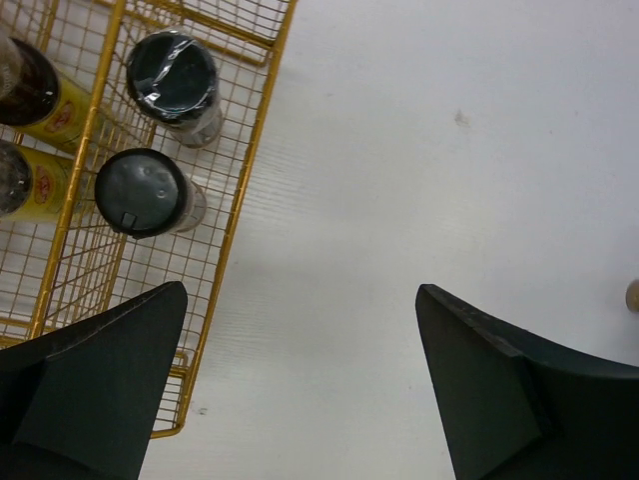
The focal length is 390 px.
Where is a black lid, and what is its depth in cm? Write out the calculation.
Location: (141, 184)
Edges: (95, 193), (187, 193)
Span in pixels = 187 - 95 = 92 px
True span: about 4.0 cm
Distance from the camera = focal length * true span / span in pixels = 390 * 4.0 / 92 = 17.0 cm
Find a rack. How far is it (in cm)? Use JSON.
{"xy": [83, 35], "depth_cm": 28.9}
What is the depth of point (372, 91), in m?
0.349
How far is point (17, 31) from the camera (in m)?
0.279
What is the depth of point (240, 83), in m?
0.321
